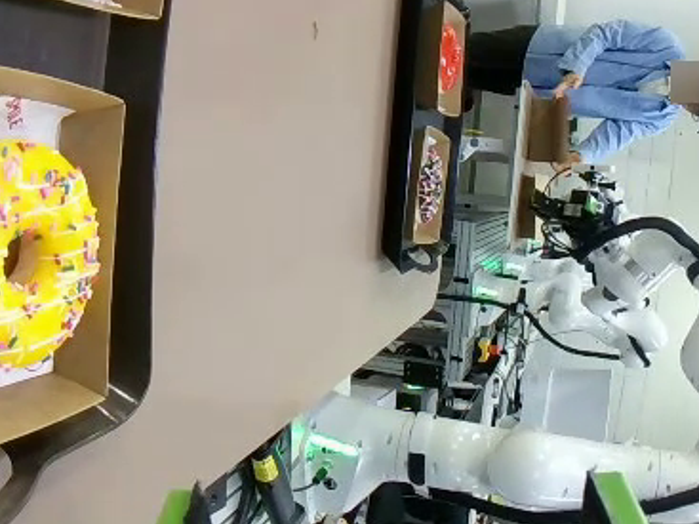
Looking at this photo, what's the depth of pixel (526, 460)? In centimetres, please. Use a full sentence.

From where the picture was taken, pixel (526, 460) is about 94.6 cm away.

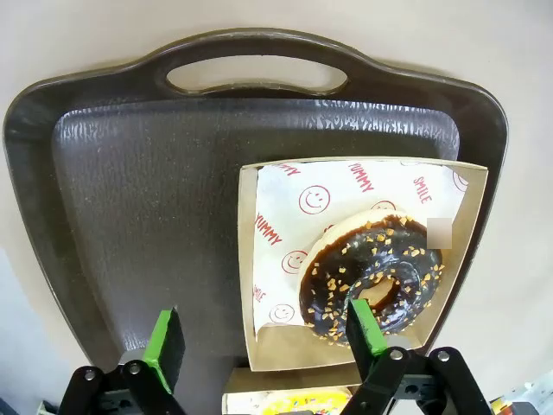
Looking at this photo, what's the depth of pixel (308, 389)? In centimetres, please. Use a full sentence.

From where the picture was taken, pixel (308, 389) is about 22.6 cm away.

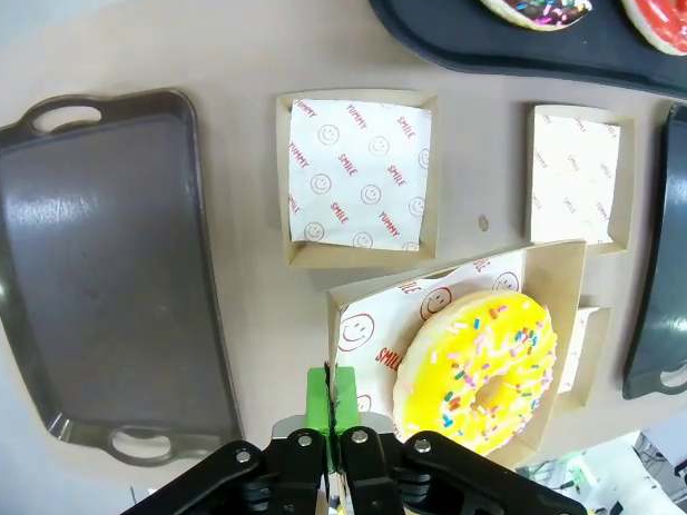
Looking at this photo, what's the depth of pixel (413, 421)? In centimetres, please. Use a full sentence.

From where the picture was taken, pixel (413, 421) is about 16.8 cm away.

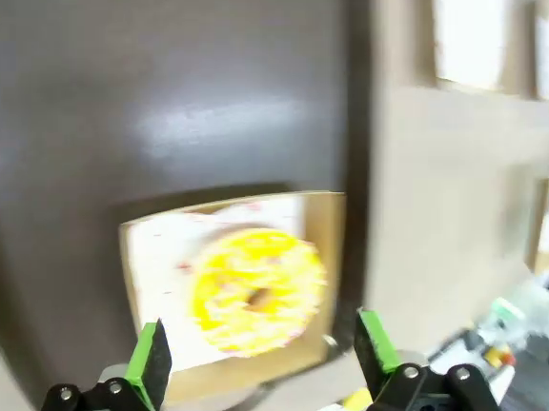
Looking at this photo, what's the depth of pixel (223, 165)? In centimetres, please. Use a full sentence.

From where the picture was taken, pixel (223, 165) is about 22.9 cm away.

